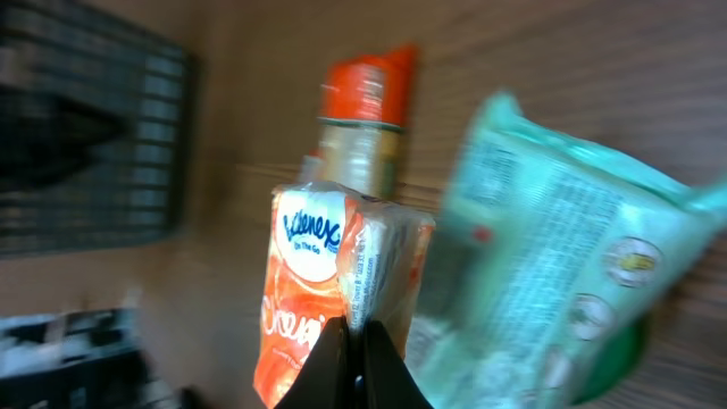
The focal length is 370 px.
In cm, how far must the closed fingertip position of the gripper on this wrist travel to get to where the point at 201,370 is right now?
56.0

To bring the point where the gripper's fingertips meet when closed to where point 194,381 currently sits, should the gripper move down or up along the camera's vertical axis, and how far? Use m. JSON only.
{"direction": "down", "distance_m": 0.241}

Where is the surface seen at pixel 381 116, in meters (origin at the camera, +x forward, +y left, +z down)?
(0.277, -0.015, -0.065)

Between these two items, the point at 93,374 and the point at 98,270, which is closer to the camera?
the point at 98,270

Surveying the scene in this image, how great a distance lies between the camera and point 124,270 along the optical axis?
2.848ft

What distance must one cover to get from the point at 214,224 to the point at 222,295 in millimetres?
107

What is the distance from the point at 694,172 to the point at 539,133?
4.30 inches

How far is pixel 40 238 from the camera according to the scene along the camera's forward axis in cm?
50.3

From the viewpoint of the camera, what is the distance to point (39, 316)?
76.9cm

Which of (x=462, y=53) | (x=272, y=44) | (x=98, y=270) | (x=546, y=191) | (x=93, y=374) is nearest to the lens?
(x=546, y=191)

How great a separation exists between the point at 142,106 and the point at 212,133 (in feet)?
0.380

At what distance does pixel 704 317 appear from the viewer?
16.1 cm

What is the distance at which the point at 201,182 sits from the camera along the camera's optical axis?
1.952ft

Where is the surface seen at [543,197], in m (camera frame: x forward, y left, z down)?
(0.110, -0.055, -0.002)

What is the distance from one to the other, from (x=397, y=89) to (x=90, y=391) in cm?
396.5

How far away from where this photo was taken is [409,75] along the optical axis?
28.4cm

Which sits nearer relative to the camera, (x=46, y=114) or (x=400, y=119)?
(x=400, y=119)

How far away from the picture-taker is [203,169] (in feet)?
1.937

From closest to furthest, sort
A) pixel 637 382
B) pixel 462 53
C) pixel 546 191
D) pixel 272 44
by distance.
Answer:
1. pixel 546 191
2. pixel 637 382
3. pixel 462 53
4. pixel 272 44

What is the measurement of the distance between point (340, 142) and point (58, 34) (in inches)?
18.31

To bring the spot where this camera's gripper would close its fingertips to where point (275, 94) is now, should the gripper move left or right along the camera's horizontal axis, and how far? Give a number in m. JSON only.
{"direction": "left", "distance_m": 0.102}

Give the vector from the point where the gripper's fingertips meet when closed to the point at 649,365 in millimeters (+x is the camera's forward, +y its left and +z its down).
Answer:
(79, -138, 42)

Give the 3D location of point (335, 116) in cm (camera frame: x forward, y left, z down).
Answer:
(29.6, 2.0, -6.9)

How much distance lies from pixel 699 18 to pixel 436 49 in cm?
14.9

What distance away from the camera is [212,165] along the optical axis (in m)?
0.568

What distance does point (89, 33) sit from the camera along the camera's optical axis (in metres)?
0.510

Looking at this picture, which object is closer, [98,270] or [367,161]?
[367,161]
